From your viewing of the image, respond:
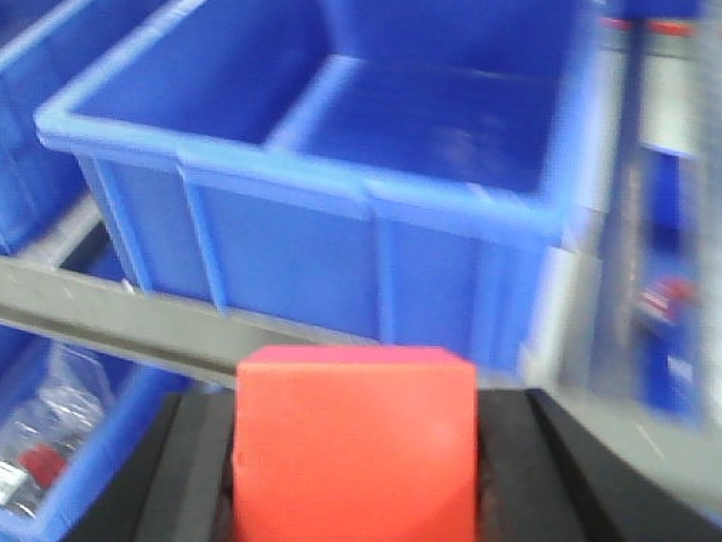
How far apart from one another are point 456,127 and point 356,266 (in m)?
0.341

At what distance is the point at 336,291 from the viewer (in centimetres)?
49.7

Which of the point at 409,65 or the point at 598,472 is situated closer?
the point at 598,472

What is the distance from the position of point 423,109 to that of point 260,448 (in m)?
0.719

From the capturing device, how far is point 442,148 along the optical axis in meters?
0.734

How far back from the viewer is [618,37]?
2.737ft

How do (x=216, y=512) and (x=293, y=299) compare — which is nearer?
(x=216, y=512)

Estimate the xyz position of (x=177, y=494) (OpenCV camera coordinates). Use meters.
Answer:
(-0.023, 0.028, 0.091)

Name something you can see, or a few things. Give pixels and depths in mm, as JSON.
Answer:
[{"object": "empty blue bin", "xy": [366, 140], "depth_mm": 746}, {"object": "red cube", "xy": [358, 476], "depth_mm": 101}, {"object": "steel shelf rail", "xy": [79, 306], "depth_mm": 579}]

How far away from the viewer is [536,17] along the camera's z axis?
760mm

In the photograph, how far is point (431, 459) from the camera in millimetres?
102

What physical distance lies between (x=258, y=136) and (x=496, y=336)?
40.4 cm

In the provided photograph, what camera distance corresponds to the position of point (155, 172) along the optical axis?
1.580 feet

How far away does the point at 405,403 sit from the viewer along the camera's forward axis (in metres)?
0.102

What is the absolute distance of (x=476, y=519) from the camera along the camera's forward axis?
0.337ft

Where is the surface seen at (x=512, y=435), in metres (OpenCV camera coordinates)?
(0.021, 0.023, 0.102)

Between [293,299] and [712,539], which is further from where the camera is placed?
[293,299]

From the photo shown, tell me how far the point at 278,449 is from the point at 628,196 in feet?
1.968
